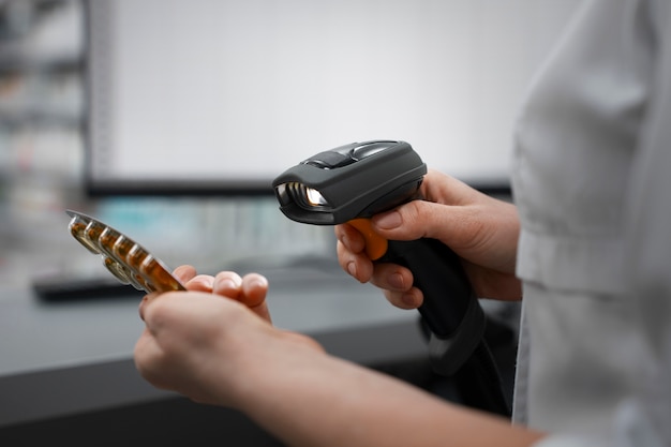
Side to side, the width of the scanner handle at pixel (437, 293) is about 3.7 centimeters.
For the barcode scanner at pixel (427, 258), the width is 6.0 centimeters.
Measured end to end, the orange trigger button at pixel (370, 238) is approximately 2.8 centimeters.
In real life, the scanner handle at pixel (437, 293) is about 10.7 centimeters long.
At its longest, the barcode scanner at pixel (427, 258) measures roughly 19.0 centimeters.
